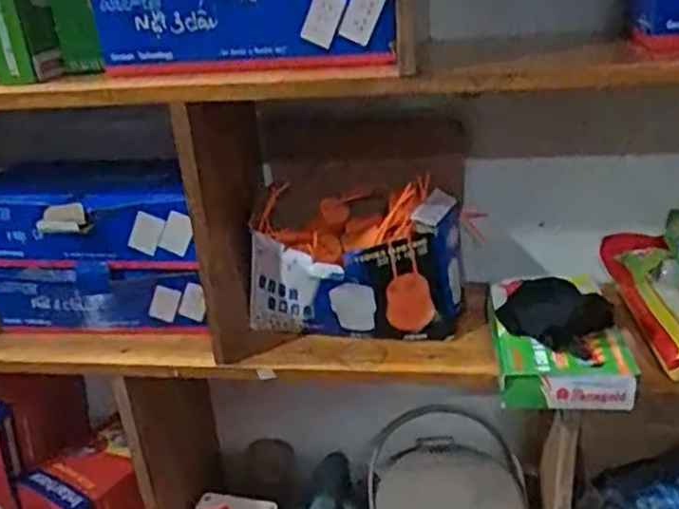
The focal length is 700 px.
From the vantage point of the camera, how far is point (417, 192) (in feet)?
2.543

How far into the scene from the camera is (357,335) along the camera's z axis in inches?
30.42

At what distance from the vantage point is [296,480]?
1065 millimetres

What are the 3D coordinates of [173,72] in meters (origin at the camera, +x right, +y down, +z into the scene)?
(-0.176, -0.193, 0.743)

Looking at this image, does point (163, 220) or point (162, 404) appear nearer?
point (163, 220)

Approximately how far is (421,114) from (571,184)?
0.652 ft

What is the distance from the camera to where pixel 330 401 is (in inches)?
40.67

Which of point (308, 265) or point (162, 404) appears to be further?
point (162, 404)

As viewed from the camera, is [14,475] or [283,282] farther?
[14,475]

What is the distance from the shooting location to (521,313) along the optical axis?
0.671m

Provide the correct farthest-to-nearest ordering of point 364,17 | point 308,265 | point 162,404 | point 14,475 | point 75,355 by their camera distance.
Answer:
point 162,404 > point 14,475 > point 75,355 > point 308,265 > point 364,17

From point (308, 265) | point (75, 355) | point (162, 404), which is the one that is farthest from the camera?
point (162, 404)

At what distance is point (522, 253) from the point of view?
865mm

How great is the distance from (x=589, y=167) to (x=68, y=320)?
65.5 centimetres

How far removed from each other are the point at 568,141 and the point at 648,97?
9.5 centimetres

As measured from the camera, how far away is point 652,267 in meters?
0.794

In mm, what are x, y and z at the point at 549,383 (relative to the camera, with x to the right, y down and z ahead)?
(189, 116, 626)

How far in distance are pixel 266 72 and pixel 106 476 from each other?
0.593m

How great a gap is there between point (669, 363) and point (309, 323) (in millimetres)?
368

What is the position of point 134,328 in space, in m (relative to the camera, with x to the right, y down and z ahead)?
(-0.248, 0.089, 0.849)

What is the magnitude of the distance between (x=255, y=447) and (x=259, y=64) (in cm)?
64.4

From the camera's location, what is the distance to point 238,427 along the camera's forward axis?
1098mm

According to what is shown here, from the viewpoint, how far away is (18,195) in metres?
0.823
